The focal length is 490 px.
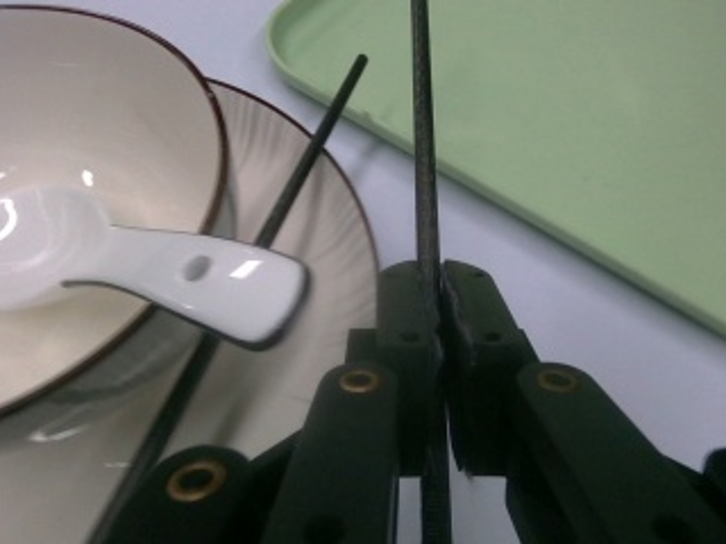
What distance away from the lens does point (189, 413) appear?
0.154m

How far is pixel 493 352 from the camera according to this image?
0.252 ft

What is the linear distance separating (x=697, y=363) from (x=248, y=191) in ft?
0.586

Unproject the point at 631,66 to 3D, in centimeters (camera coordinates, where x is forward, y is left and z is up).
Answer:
(24.3, -13.7, 10.4)

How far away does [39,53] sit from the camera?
13.9 cm

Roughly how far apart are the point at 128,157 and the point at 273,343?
9.6 centimetres

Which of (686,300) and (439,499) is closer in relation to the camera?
(439,499)

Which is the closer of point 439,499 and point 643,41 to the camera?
point 439,499

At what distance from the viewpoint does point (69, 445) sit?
148mm

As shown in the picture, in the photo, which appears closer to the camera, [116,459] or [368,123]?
[116,459]

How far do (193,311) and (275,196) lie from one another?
102 millimetres

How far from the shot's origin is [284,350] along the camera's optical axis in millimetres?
163

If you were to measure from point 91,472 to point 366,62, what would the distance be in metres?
0.193

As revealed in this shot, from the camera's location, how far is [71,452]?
14.8 cm

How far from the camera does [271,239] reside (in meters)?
0.171

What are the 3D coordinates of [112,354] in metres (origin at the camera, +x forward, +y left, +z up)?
(0.094, 0.047, -0.016)

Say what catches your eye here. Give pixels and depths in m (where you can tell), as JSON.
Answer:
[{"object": "tray", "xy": [629, 137], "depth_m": 0.221}, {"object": "white spoon", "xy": [141, 264], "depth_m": 0.098}, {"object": "bowl", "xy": [62, 137], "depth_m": 0.147}, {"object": "plate", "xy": [327, 282], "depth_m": 0.167}, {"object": "chopstick", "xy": [423, 146]}]

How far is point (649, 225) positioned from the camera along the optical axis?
20.0 cm
